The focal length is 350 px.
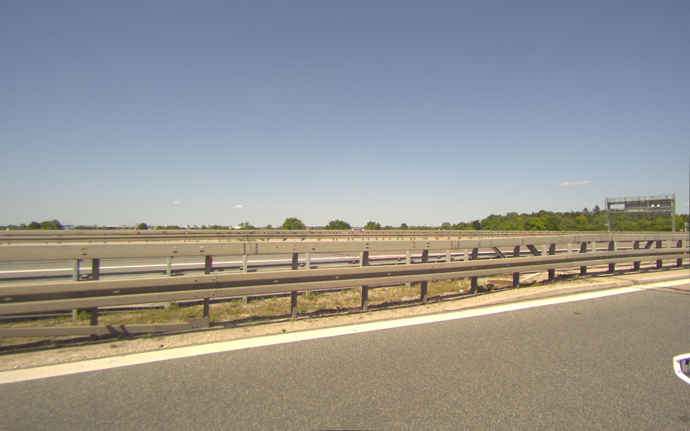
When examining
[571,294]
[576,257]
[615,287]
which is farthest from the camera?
[576,257]

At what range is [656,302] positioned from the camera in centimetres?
655

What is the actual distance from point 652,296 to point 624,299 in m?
0.86

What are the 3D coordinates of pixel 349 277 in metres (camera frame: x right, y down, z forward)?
(0.04, 0.92, 5.76)

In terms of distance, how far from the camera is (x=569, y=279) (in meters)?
8.20

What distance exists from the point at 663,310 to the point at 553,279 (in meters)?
2.39

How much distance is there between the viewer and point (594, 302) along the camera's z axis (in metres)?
6.44

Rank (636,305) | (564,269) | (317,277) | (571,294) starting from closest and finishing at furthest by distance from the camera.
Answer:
(317,277) < (636,305) < (571,294) < (564,269)

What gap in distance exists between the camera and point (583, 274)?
28.6 ft

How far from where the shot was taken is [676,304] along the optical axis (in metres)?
6.30

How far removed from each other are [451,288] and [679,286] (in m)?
5.13

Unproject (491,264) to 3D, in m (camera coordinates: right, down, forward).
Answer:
(2.99, 0.93, 7.35)

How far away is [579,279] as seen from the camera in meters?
8.23

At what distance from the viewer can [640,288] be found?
7.90m

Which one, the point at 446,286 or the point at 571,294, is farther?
the point at 446,286

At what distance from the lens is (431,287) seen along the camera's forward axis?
26.5 ft

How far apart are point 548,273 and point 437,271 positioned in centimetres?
391

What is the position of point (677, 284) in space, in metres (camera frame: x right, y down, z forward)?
(7.72, 1.51, 8.26)

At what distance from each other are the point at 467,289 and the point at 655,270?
628 centimetres

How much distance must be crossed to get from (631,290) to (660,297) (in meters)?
0.74

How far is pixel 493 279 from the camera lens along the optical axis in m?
9.18

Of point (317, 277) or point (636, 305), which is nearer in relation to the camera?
point (317, 277)

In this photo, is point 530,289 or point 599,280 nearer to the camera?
point 530,289
